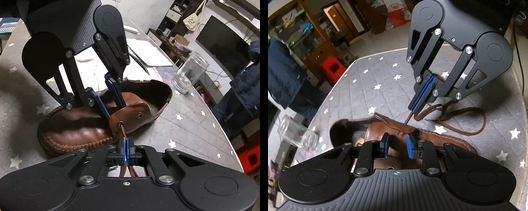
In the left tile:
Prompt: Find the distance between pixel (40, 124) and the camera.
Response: That's 153 mm.

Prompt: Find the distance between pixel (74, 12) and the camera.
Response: That's 101 mm.

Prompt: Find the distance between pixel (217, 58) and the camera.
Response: That's 1784 mm.

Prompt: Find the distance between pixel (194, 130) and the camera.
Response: That's 346 mm.

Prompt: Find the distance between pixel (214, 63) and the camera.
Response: That's 1876 mm.

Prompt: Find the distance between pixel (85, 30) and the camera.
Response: That's 118 mm.

